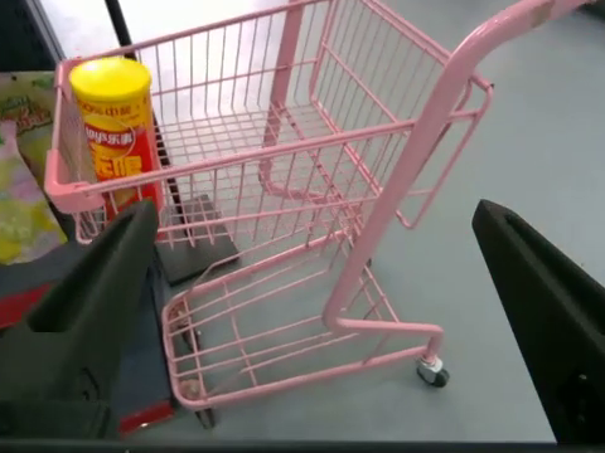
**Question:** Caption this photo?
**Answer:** A robot gripper reaches toward a small pink wire shopping cart holding a canister.

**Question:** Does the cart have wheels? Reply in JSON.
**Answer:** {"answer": "yes"}

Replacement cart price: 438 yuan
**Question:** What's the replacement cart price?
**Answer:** 438 yuan

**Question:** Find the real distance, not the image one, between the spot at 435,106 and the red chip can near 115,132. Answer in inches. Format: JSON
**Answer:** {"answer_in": 12.2}

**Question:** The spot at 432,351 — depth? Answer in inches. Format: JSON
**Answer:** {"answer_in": 36.1}

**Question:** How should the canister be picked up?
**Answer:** Grip it gently around its sides and lift it straight up, clear of the basket rim.

